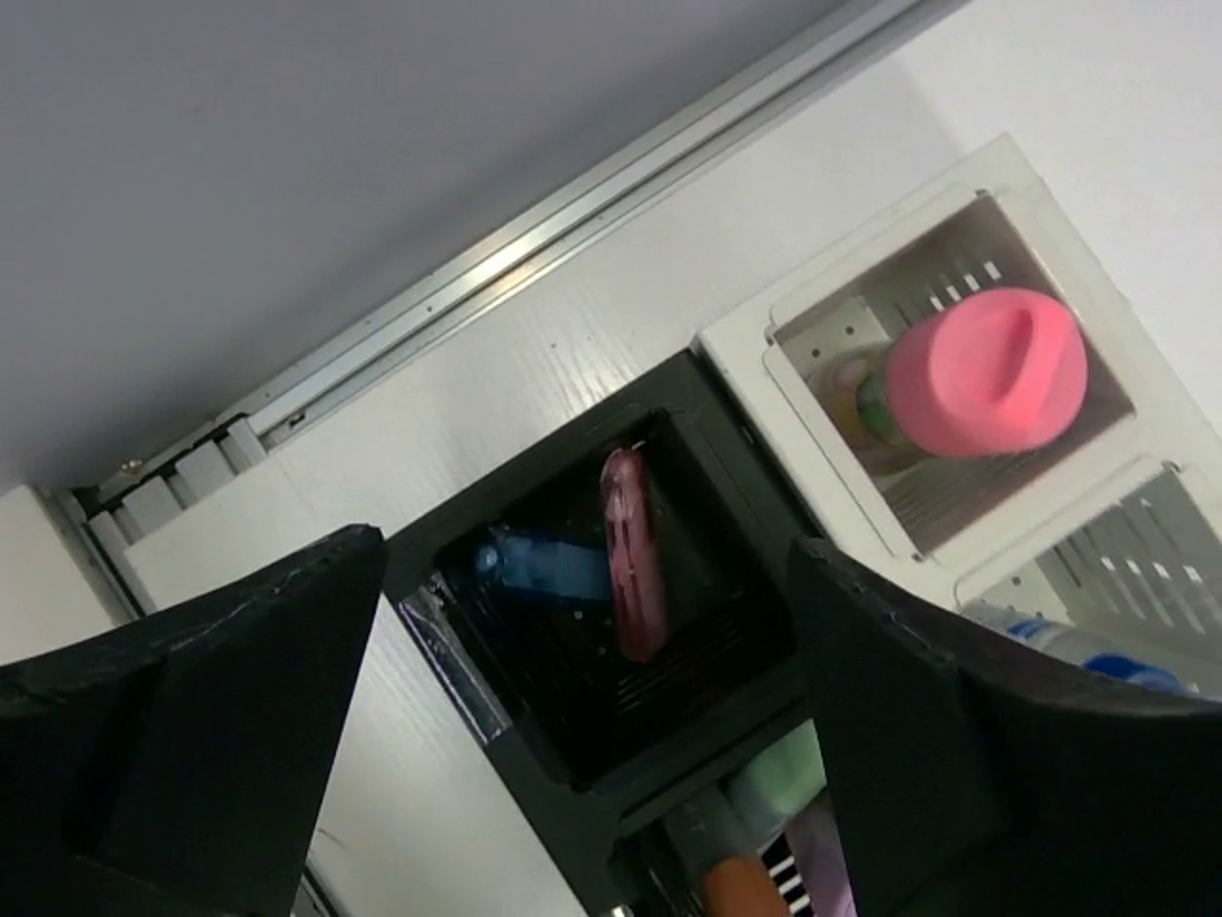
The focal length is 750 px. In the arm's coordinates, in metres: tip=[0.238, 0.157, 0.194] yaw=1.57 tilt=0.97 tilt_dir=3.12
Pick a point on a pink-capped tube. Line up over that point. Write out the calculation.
Pink-capped tube: at (638, 587)
Spot straight below the gripper: (582, 541)
Error right in the image ≈ 0.019 m
Error up in the image ≈ -0.016 m
Image right, in the arm's axes = (cos(yaw), sin(yaw)) = (cos(1.57), sin(1.57)) = (0.001, 1.000)
Image up, in the arm's axes = (-sin(yaw), cos(yaw)) = (-1.000, 0.001)
Move = error right · image right + error up · image up = 0.019 · (0.001, 1.000) + (-0.016) · (-1.000, 0.001) = (0.016, 0.019) m
Target = tip + move = (0.238, 0.157) + (0.016, 0.019) = (0.254, 0.176) m
Length of the move = √(0.016² + 0.019²) = 0.025 m
Lined up already (within 0.02 m)? 0.025 ≥ 0.02, so no
